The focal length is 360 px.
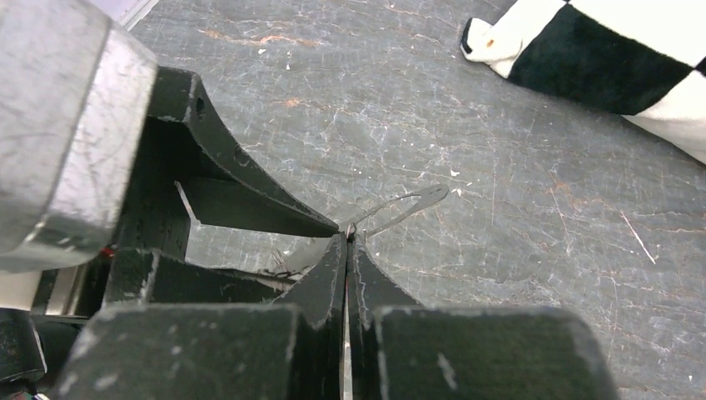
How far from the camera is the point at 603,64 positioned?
1.273 ft

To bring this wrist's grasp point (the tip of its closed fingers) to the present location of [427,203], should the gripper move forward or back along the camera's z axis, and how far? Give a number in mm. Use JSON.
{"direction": "forward", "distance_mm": 289}

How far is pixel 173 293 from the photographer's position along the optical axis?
102mm

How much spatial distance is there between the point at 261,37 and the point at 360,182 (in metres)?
0.260

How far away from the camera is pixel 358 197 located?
0.439 meters

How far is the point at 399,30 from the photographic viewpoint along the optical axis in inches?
20.43

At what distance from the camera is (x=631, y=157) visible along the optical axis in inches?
18.20

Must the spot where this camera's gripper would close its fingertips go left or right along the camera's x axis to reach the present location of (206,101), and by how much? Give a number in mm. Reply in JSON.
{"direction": "left", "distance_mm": 49}

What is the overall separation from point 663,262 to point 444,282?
0.263 metres

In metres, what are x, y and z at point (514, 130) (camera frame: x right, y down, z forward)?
(0.215, -0.093, 0.471)

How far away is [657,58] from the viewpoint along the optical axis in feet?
1.172

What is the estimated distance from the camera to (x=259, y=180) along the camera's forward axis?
15.5 centimetres

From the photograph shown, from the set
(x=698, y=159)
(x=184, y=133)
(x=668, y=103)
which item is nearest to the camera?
(x=184, y=133)

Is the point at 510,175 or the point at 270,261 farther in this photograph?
the point at 510,175

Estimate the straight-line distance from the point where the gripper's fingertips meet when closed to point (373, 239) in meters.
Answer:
0.277

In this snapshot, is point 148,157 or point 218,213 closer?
point 148,157

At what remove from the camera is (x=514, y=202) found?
0.441 m

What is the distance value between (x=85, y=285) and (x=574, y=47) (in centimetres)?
48.4

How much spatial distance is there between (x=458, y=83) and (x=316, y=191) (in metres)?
0.246

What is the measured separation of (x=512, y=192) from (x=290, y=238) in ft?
0.910

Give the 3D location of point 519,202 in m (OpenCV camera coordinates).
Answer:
(0.206, 0.002, 0.440)

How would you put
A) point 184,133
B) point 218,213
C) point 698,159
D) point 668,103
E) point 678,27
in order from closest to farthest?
1. point 184,133
2. point 218,213
3. point 678,27
4. point 668,103
5. point 698,159

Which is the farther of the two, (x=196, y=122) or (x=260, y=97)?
(x=260, y=97)

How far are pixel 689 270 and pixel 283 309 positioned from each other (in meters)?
0.561

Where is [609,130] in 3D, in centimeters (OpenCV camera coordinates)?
(34.4, -9.4, 47.4)

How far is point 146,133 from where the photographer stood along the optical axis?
11.2 cm

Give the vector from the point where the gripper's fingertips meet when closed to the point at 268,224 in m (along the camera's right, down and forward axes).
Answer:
(-0.042, -0.005, 0.039)
